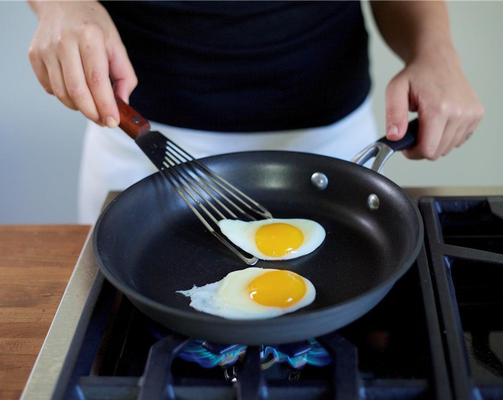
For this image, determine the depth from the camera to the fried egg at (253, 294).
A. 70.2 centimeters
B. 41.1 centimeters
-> A
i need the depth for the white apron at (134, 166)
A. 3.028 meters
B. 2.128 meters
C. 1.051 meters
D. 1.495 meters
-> C
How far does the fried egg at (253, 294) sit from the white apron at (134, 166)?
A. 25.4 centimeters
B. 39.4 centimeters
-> B
